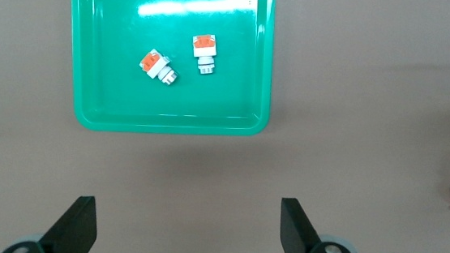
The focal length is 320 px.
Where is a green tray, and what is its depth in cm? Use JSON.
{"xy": [109, 99], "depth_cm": 56.0}
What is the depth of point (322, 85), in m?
0.547
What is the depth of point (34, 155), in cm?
57.4
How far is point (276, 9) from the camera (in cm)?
53.3
